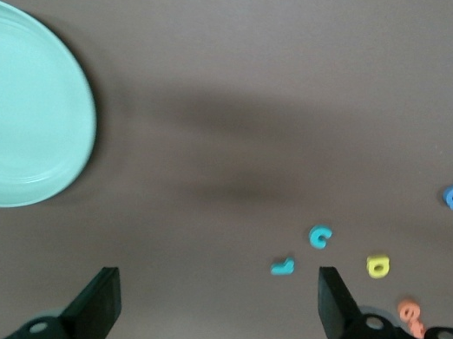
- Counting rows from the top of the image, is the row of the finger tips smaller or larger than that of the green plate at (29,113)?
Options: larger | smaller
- larger
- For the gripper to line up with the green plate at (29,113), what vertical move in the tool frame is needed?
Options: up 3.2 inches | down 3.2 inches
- up 3.2 inches
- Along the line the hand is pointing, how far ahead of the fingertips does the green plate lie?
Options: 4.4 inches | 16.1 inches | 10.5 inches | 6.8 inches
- 6.8 inches
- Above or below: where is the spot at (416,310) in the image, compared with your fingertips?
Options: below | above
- below
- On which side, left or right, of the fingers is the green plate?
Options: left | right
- left
